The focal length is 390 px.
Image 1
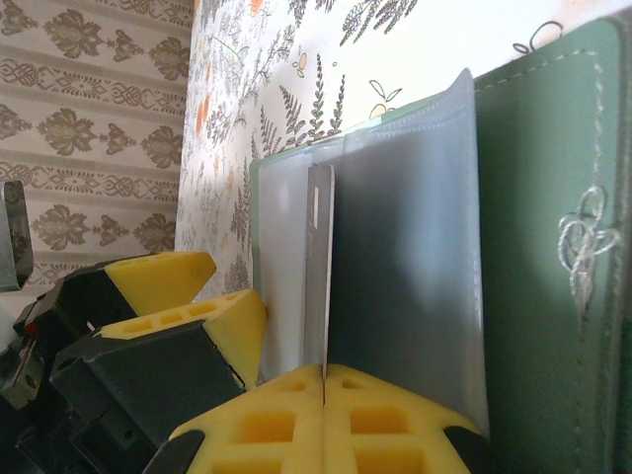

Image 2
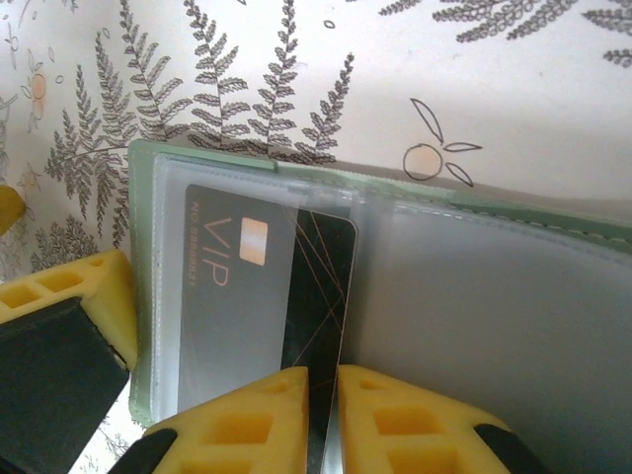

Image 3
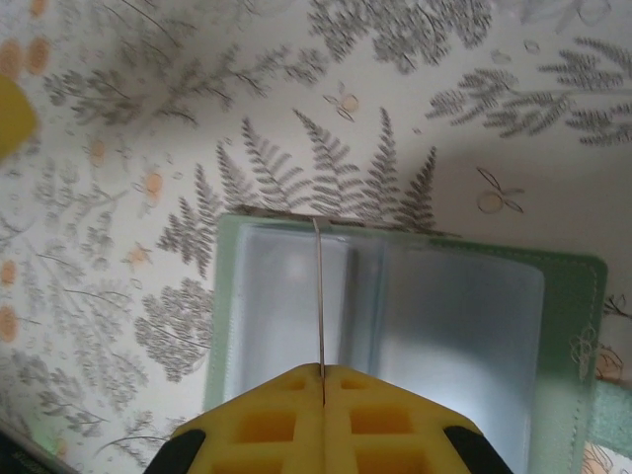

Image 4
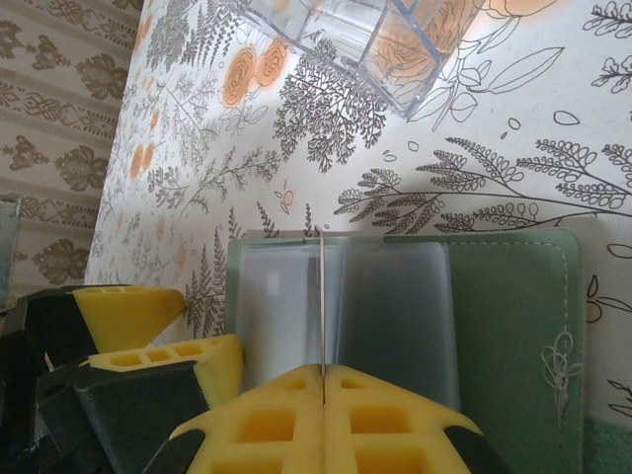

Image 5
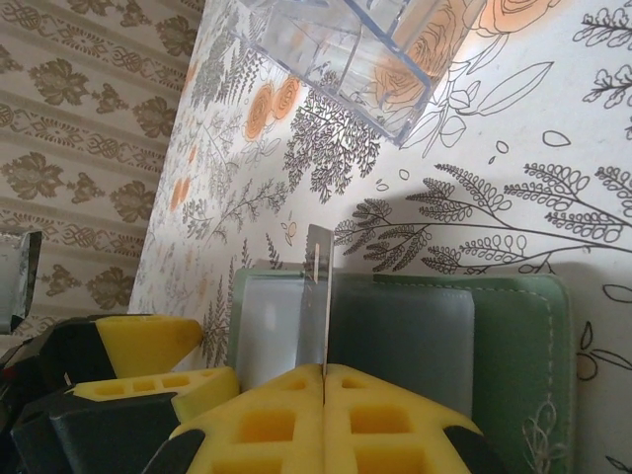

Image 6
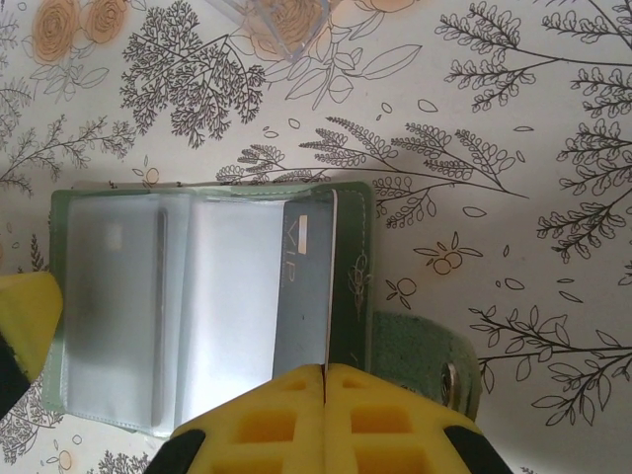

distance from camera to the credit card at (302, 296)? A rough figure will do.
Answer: 0.12 m
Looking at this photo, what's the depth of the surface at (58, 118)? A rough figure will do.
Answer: 0.20 m
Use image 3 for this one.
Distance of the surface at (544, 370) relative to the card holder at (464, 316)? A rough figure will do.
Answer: 0.03 m
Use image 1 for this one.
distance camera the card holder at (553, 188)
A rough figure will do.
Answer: 0.06 m
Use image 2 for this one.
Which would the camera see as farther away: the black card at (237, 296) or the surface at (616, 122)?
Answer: The black card at (237, 296)
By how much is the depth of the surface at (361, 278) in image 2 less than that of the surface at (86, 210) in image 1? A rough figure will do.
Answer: 0.49 m
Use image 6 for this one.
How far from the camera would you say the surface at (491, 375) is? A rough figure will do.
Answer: 0.11 m
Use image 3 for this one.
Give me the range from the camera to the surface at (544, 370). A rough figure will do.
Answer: 0.13 m
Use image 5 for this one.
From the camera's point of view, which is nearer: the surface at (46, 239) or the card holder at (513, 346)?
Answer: The card holder at (513, 346)
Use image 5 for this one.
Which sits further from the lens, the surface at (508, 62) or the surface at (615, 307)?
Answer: The surface at (508, 62)
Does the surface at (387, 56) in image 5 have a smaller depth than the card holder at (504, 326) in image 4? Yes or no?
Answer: No
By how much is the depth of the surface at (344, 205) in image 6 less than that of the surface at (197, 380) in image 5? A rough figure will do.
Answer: 0.03 m
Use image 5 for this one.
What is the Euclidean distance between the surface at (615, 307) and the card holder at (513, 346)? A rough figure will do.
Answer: 0.02 m
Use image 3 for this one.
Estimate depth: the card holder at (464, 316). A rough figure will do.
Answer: 0.14 m
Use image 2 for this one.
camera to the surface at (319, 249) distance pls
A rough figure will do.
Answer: 0.10 m
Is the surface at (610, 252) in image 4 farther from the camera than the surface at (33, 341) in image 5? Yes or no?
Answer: No
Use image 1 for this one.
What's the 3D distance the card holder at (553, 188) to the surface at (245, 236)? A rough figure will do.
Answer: 0.19 m
